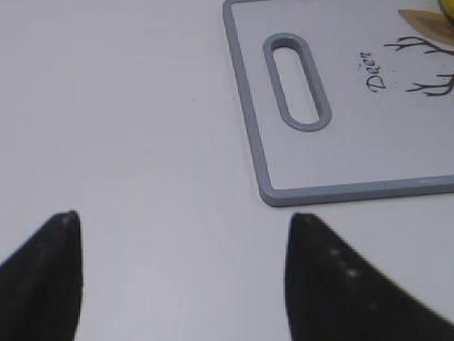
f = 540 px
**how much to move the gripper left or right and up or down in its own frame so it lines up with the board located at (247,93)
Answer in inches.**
Right: 2.2 inches / down: 2.7 inches

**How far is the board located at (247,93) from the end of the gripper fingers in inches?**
Approx. 13.0 inches

